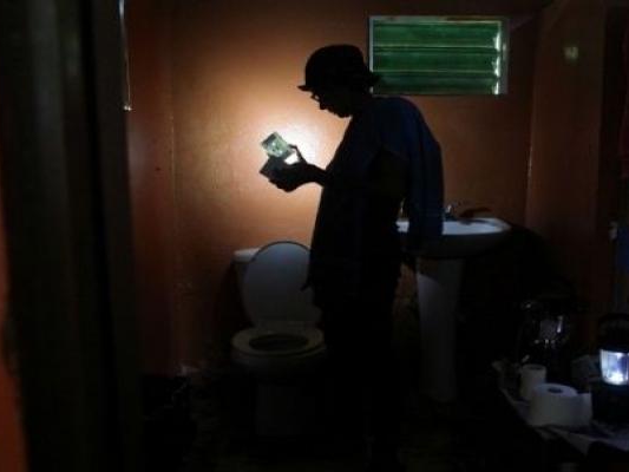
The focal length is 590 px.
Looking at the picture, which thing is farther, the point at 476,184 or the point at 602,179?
the point at 476,184

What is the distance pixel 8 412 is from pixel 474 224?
1.97 m

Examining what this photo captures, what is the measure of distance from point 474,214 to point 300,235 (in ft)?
2.63

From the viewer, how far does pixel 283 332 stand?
235cm

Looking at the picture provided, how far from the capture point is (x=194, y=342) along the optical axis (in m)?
2.78

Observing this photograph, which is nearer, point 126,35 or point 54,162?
point 54,162

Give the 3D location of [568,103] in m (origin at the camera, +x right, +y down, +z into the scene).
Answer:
(0.97, -0.51, 2.20)

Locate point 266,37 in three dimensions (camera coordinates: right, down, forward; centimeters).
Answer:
(-21, -87, 258)

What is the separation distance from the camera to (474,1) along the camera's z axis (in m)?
2.50

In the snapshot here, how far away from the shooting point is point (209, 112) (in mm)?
2632

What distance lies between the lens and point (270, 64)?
8.52 feet

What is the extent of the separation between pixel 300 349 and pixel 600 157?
1.23 metres

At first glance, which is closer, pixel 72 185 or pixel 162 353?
pixel 72 185

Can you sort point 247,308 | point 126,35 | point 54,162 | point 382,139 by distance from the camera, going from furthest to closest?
point 247,308 > point 126,35 > point 382,139 > point 54,162

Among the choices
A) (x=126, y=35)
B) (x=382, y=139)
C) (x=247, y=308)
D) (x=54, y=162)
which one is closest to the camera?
(x=54, y=162)

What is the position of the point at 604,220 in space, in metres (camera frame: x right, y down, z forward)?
(0.99, -0.05, 1.93)

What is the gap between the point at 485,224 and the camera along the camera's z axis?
2.36 metres

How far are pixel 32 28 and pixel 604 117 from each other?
1813 millimetres

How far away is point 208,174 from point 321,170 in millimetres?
1033

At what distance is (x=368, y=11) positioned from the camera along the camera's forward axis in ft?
8.32

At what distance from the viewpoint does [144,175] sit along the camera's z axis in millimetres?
2208

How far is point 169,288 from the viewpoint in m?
2.62

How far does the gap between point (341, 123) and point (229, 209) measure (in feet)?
2.08
